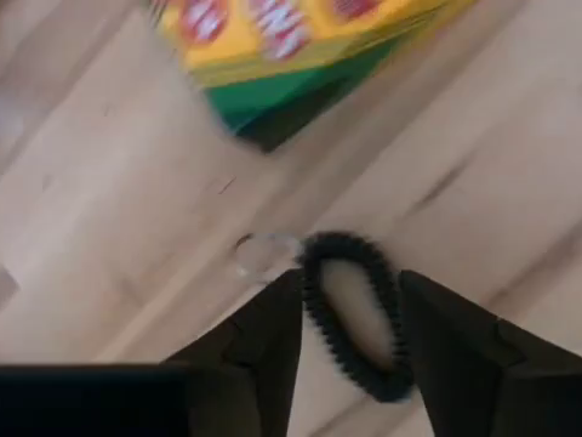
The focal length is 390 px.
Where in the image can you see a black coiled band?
(349, 312)

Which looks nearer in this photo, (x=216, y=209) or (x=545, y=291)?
(x=545, y=291)

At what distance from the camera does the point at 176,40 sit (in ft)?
0.40

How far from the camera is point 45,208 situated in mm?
171

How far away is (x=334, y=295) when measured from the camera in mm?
136

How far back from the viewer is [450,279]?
125 millimetres

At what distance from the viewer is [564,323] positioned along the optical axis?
0.12 m

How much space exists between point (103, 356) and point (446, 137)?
15.5 cm

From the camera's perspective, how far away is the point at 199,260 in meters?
0.15

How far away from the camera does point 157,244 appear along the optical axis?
0.16 metres

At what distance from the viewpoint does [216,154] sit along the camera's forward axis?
149mm

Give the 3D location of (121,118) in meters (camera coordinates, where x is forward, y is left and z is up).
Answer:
(0.161, 0.067, 0.040)

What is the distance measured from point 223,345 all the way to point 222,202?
87 mm

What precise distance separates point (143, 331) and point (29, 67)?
4.84 inches

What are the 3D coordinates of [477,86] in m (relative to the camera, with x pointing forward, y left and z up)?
(0.124, -0.061, 0.043)

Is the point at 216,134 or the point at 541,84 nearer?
the point at 541,84

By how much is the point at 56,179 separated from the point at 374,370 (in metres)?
0.15

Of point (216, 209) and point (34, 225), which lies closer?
point (216, 209)
